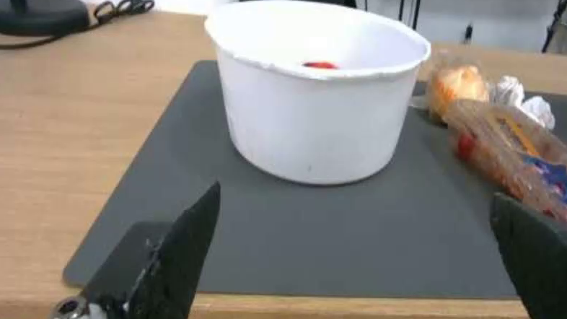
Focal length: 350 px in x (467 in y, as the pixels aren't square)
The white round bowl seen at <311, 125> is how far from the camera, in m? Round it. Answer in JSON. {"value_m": 0.32}
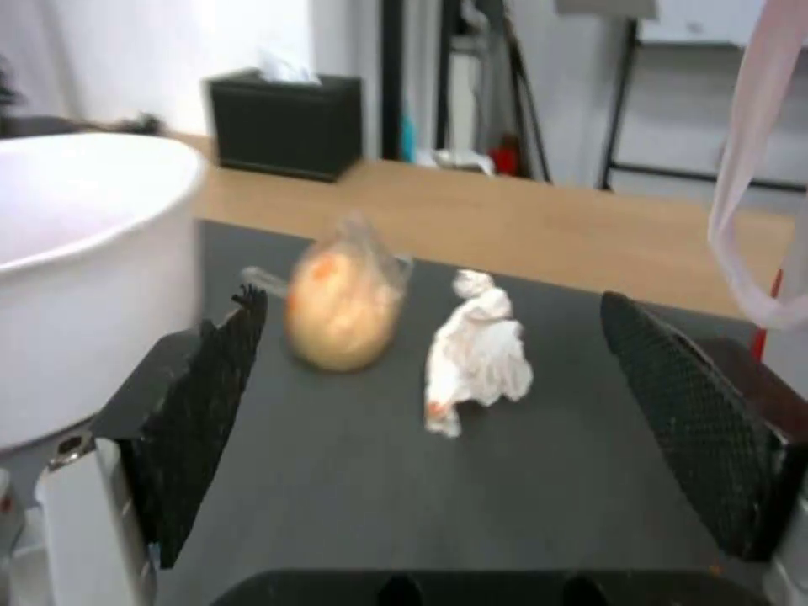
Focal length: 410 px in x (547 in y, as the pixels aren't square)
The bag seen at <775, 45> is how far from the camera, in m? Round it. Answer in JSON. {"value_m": 0.15}
